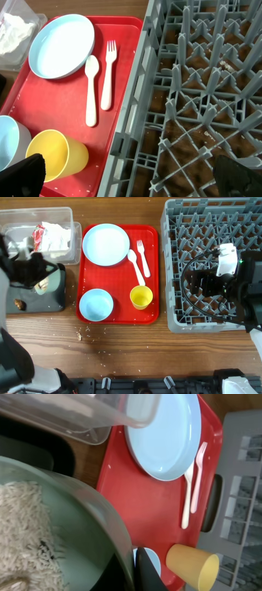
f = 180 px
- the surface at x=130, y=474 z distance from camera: 10.9 inches.
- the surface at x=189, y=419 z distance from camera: 13.2 inches.
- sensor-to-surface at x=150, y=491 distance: 12.2 inches.
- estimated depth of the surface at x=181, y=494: 14.6 inches.
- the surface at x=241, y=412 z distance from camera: 16.6 inches.
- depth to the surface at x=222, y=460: 17.2 inches.
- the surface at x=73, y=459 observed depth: 7.0 inches.
